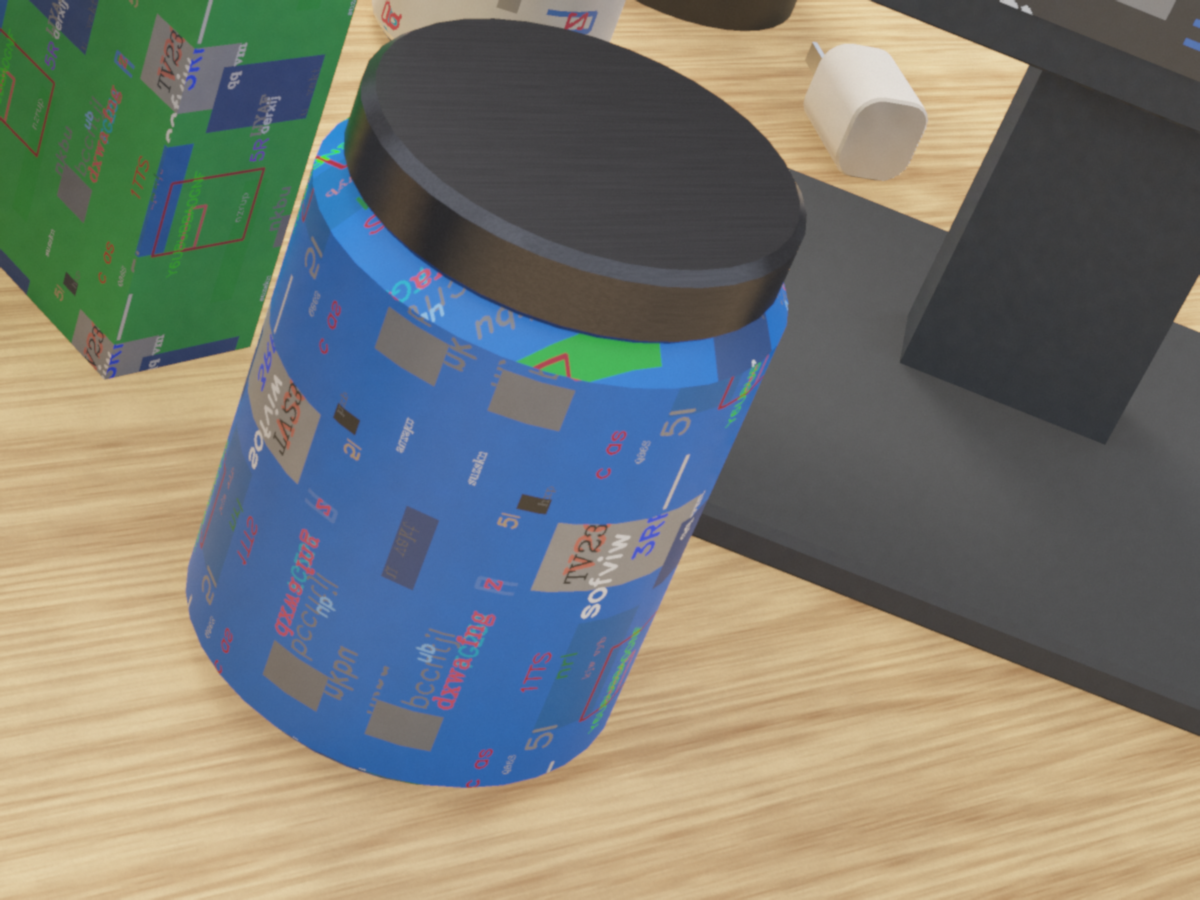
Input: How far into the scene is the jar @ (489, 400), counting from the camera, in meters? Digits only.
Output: 0.419
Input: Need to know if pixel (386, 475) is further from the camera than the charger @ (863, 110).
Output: No
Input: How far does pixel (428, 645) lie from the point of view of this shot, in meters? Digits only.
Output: 0.449
